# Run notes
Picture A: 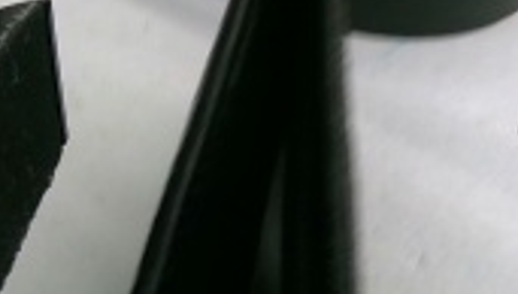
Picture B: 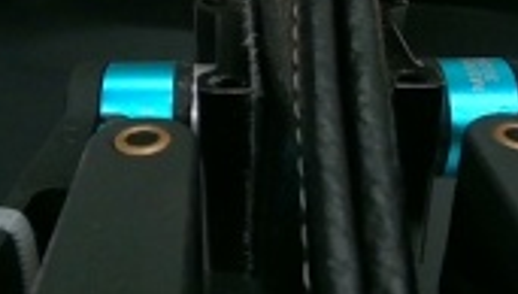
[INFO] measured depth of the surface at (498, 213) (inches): 3
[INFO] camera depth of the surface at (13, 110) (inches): 9
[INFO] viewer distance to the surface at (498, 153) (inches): 3
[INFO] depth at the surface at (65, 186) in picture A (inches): 8
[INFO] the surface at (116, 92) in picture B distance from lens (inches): 4
